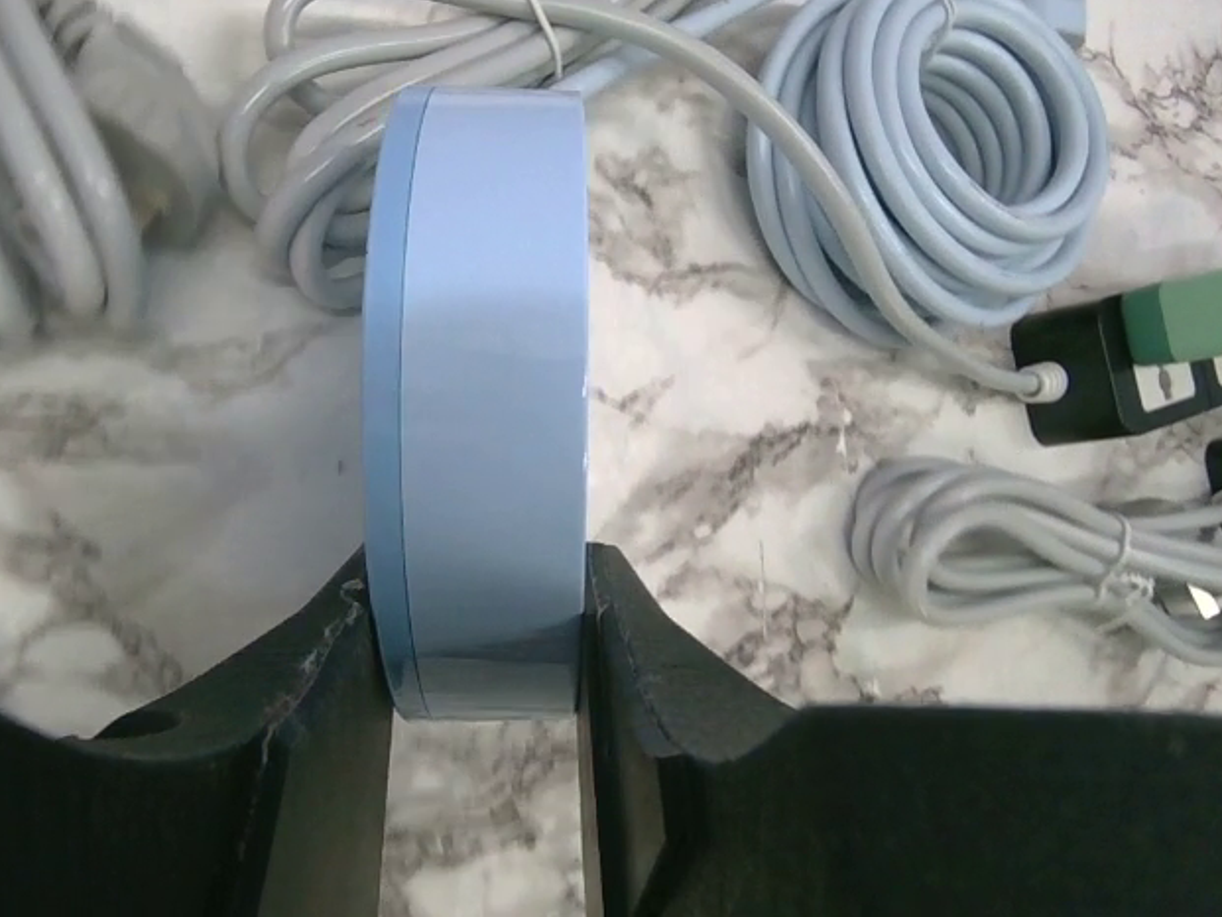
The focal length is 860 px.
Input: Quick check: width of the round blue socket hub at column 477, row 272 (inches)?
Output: 1.1
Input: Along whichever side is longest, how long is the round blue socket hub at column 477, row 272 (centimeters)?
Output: 9.1
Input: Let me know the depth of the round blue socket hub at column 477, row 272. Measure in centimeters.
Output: 10.6
